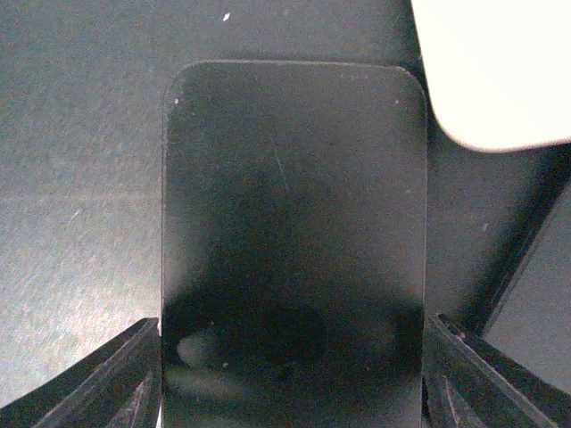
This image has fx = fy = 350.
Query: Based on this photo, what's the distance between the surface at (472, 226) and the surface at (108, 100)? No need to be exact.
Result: Looks like 12 cm.
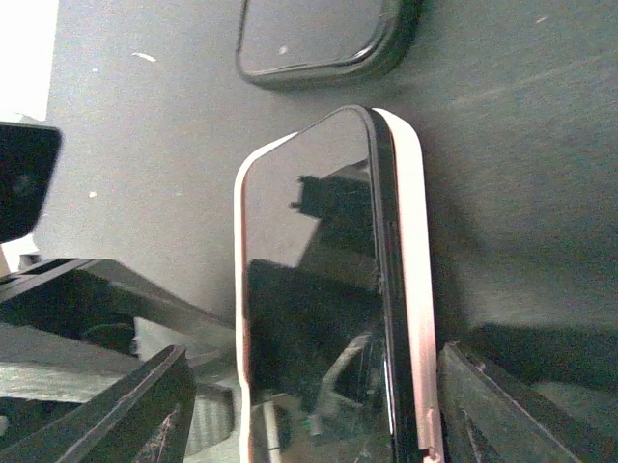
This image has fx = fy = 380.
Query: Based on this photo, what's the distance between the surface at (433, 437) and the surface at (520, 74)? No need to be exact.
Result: Looks like 9 cm.
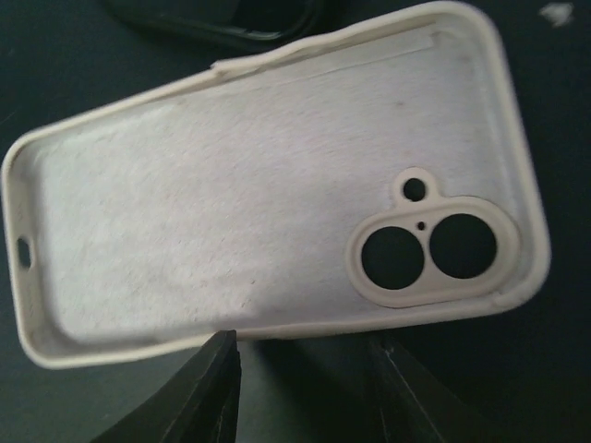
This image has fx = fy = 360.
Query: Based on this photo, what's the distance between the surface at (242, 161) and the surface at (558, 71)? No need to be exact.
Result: Looks like 8 cm.
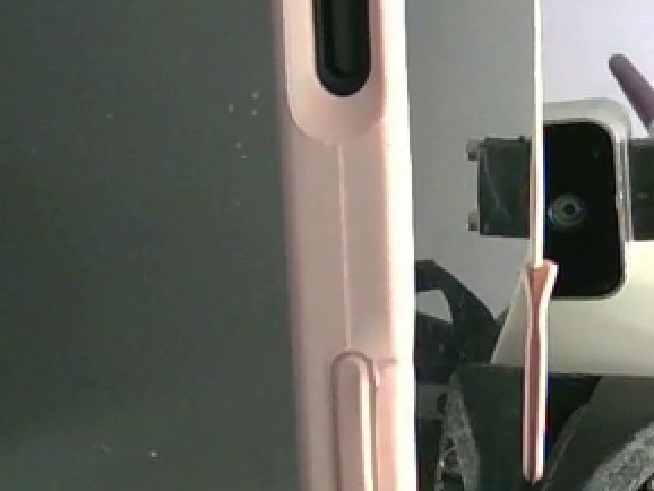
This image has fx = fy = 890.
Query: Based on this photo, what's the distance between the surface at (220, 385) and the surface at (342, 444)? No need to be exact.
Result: Looks like 33 cm.
